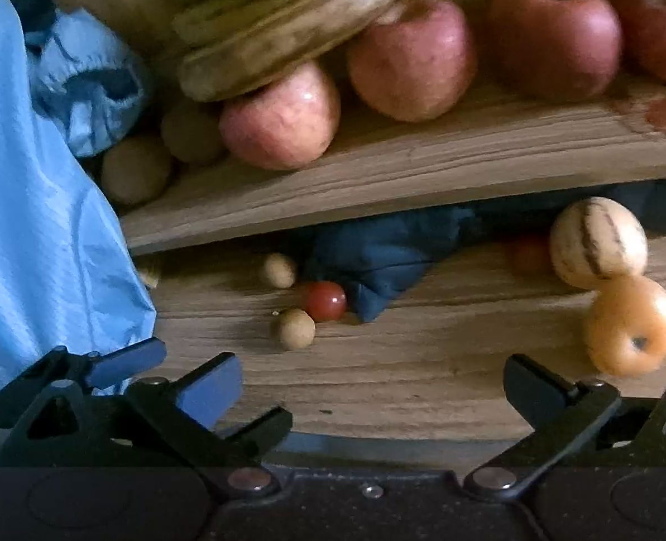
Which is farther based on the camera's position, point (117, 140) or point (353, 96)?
point (117, 140)

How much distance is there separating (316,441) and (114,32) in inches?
11.66

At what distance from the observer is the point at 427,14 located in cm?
16.0

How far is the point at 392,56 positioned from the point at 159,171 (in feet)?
0.60

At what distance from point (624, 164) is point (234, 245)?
0.28 metres

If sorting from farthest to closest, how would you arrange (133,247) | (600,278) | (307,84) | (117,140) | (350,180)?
(133,247), (117,140), (350,180), (307,84), (600,278)

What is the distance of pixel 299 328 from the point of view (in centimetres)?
24.3

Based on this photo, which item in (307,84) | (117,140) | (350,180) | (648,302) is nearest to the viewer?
(648,302)

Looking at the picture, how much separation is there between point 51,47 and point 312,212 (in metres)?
0.21

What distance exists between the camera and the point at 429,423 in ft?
0.68

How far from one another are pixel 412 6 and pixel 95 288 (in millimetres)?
277

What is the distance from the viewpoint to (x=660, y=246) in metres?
0.18

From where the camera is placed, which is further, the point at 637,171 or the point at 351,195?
the point at 351,195

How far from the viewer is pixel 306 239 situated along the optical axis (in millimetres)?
254

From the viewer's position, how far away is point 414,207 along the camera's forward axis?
200 millimetres

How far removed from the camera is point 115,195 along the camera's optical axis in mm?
274

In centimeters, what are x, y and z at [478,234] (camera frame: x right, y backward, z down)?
(7.9, -21.8, -1.9)

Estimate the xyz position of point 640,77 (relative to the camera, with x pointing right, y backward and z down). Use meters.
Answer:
(0.156, -0.155, -0.100)

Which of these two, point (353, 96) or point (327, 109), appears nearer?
point (327, 109)

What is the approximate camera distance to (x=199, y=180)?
0.27 meters

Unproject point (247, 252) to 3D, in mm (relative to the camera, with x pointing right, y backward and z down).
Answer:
(-66, -317, -13)

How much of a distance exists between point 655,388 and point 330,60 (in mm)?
241

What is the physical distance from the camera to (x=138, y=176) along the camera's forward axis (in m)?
0.27
